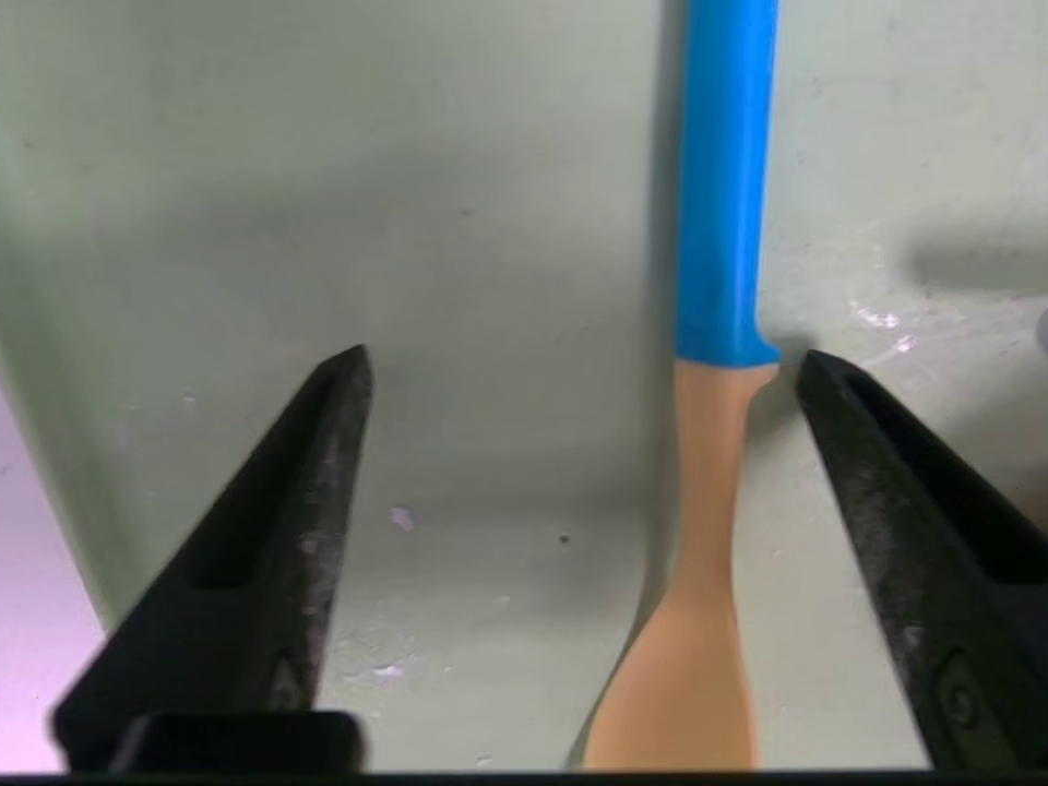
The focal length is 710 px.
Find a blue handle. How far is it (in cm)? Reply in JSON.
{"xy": [724, 195], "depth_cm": 11.0}
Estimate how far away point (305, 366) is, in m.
0.129
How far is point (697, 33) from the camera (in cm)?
10.7
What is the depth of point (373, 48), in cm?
11.2
